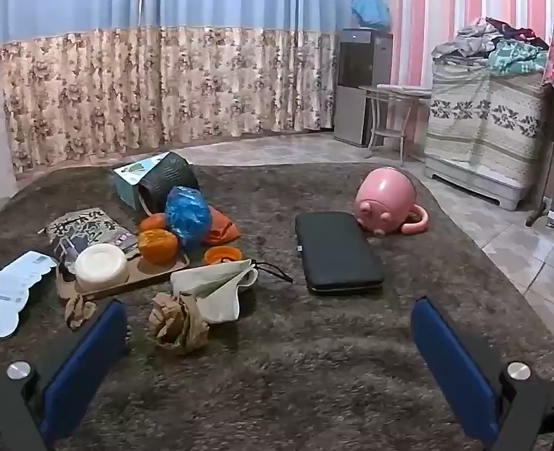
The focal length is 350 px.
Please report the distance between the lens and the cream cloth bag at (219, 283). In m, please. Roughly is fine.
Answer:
0.31 metres
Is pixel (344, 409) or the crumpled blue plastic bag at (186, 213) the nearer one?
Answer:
Pixel (344, 409)
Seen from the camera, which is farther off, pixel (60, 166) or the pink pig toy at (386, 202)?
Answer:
Pixel (60, 166)
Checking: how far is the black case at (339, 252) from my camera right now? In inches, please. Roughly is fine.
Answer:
15 inches
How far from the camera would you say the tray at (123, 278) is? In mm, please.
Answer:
329 millimetres
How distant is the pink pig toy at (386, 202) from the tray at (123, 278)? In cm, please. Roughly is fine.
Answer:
32 centimetres
